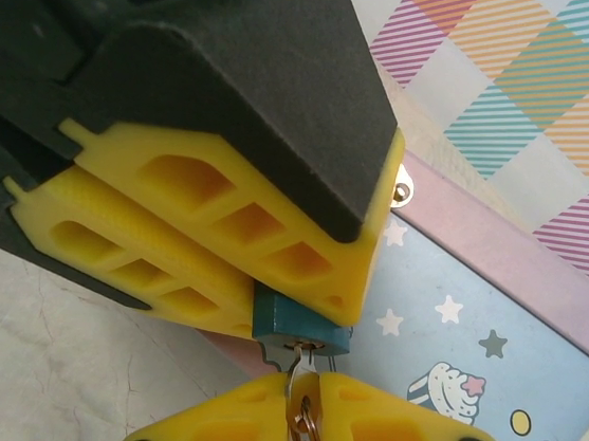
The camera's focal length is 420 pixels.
Comparing the thin silvery key at (300, 379) with the pale blue tin at (472, 345), the object farther away from the gripper's fingertips is the pale blue tin.
The padlock at (294, 329) lies, in relation to the pale blue tin at (472, 345), on the left side of it in the image.
